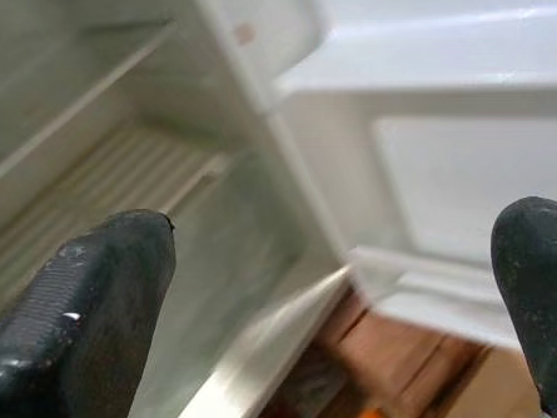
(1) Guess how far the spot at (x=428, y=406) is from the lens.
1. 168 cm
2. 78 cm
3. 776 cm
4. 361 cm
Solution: 2. 78 cm
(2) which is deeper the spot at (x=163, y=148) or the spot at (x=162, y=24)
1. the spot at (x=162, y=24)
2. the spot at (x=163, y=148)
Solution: 2. the spot at (x=163, y=148)
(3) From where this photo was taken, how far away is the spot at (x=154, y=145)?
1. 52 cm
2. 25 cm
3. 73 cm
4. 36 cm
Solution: 3. 73 cm
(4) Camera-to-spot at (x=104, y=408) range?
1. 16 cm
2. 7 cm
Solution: 2. 7 cm
